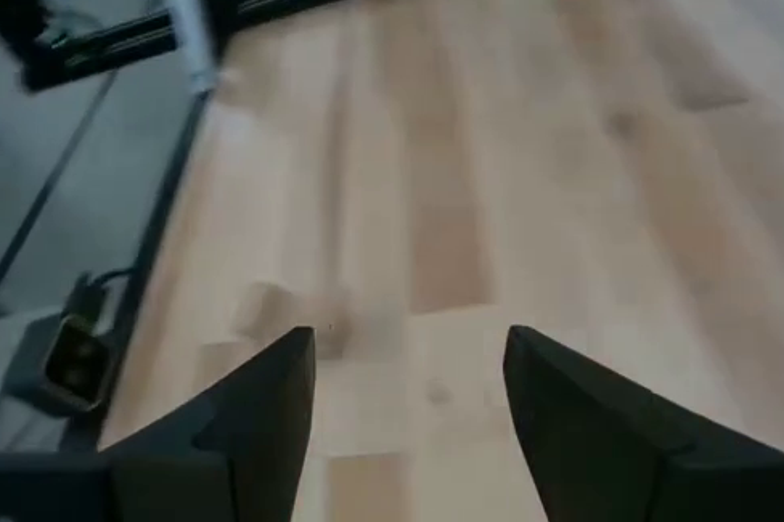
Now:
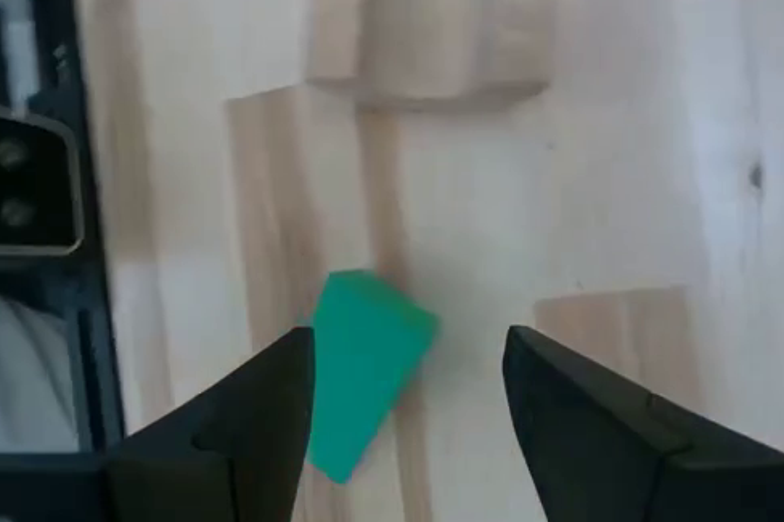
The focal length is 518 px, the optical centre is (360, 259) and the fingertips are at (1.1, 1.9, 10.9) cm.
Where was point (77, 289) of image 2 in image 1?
[79, 436]
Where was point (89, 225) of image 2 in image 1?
[105, 397]
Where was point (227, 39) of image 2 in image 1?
[212, 316]
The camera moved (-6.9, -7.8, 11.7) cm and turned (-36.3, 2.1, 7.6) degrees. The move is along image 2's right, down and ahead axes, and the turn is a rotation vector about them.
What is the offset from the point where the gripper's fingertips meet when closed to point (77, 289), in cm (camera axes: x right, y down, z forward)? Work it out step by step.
Same point in image 1: (79, 436)
Lens distortion: small
Without the rotation = (79, 436) rotated by (36.3, -2.1, -7.6) degrees = (66, 135)
Parallax in y = 135 - 289 = -154 px
Pixels from centre = 135 - 259 = -124 px
Depth = (focal length × move down - pixels from centre × move ahead) / parallax = (518 × (-7.8) - (-124) × 11.7) / (-154) = (-4040.4 - (-1450.8)) / (-154) = -2589.6 / (-154) = 16.8 cm
Right of the camera = (x - centre x) × depth / focal length = (77 - 360) × 16.8 / 518 = -9.2 cm
Down from the camera = (y - centre y) × depth / focal length = (289 - 259) × 16.8 / 518 = 1.0 cm
From the fingertips = (right, down, depth) - fingertips = (-9.2, 1.0, 16.8) - (1.1, 1.9, 10.9) = (-10.3, -0.9, 5.9) cm
If I closed now, would that point be between the fingertips? no
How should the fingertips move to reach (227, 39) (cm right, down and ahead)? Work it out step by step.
Same point in image 1: (212, 316)
Lens distortion: small
Without the rotation = (212, 316) rotated by (36.3, -2.1, -7.6) degrees = (155, -15)
Parallax in x = 155 - 227 = -72 px
Pixels from centre = 155 - 360 = -205 px
Depth = (focal length × move right - pixels from centre × move ahead) / parallax = (518 × (-6.9) - (-205) × 11.7) / (-72) = (-3574.2 - (-2398.5)) / (-72) = -1175.7 / (-72) = 16.3 cm
Right of the camera = (x - centre x) × depth / focal length = (227 - 360) × 16.3 / 518 = -4.2 cm
Down from the camera = (y - centre y) × depth / focal length = (39 - 259) × 16.3 / 518 = -6.9 cm
From the fingertips = (right, down, depth) - fingertips = (-4.2, -6.9, 16.3) - (1.1, 1.9, 10.9) = (-5.3, -8.8, 5.4) cm
If I closed now, would that point be between the fingertips? no
